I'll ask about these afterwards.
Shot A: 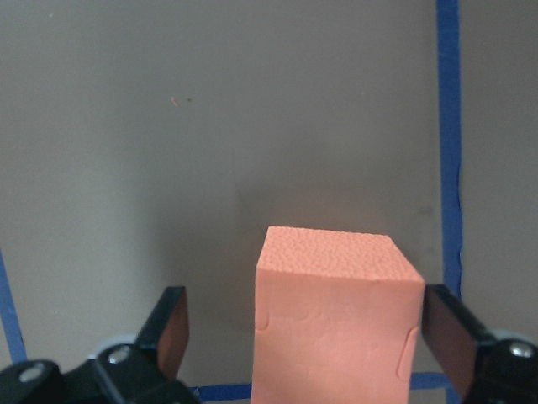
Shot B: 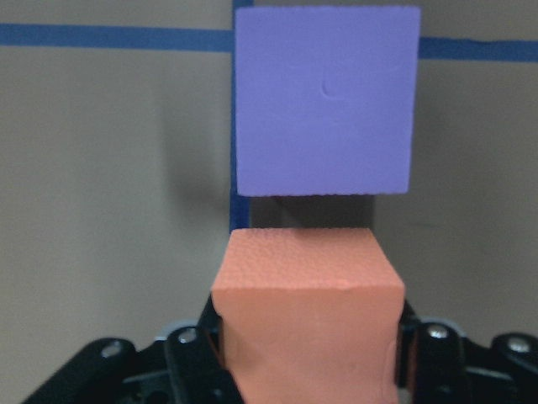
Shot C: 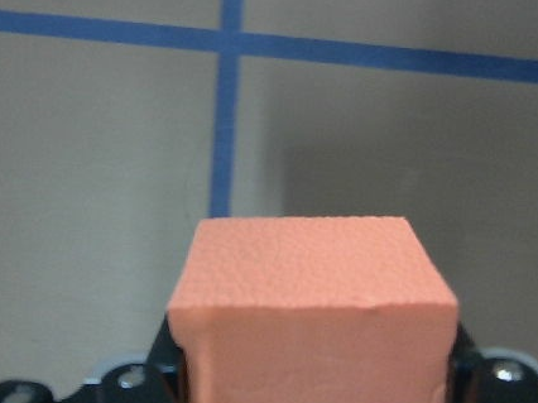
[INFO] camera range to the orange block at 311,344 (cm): 13.1
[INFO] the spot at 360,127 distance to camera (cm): 25.6
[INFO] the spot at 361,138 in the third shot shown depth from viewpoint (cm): 25.7
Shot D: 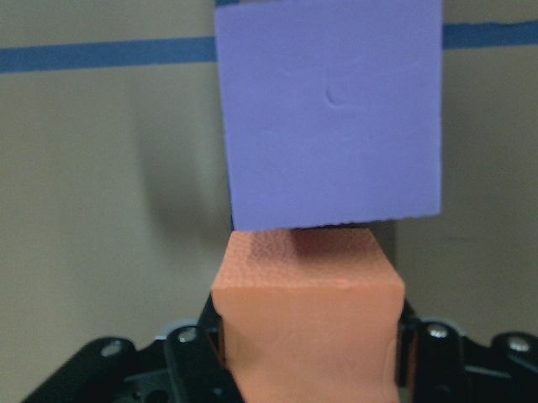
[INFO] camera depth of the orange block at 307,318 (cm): 12.2
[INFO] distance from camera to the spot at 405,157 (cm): 10.7
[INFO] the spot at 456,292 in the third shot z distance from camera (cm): 26.4
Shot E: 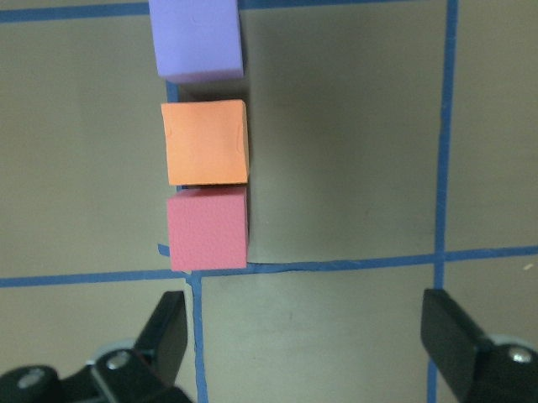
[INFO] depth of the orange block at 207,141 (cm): 29.8
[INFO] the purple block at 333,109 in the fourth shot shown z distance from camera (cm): 10.5
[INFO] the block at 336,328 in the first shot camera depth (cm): 14.1
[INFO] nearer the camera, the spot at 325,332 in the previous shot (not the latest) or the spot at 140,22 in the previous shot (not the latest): spot at 325,332 in the previous shot (not the latest)
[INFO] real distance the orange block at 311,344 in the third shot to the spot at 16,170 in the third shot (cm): 19.5
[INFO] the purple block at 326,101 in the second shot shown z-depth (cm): 12.8
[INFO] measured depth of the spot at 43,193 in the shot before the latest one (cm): 17.6
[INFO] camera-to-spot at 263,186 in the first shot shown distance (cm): 19.7
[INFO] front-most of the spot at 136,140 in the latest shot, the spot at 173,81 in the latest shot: spot at 173,81 in the latest shot
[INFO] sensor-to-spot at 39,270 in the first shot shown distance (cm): 21.4
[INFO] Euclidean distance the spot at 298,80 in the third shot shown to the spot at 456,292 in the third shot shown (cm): 11.7
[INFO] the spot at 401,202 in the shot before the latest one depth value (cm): 11.0
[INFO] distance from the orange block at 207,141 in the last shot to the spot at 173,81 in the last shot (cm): 5.2
